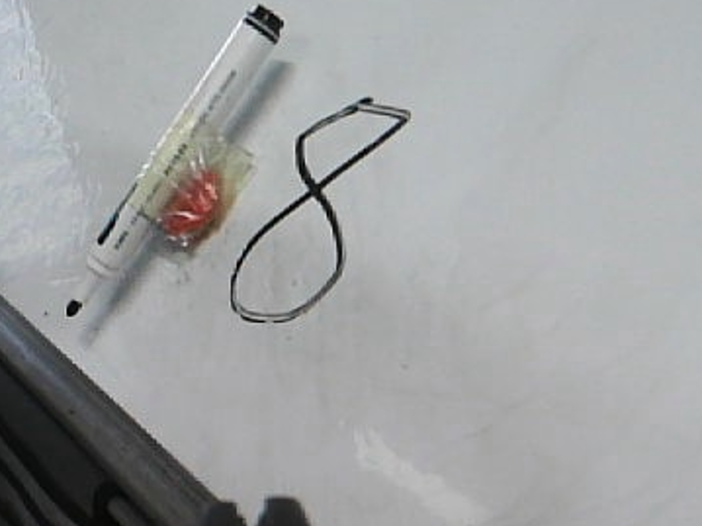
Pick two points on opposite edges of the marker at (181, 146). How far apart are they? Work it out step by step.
Real size ~ 14.9 cm
Edge pixels: (69, 316), (272, 11)
Apparent size = sqrt((272 - 69)**2 + (316 - 11)**2) = 366 px
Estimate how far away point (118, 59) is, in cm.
45.0
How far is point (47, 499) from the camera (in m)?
0.44
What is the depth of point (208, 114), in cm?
35.7
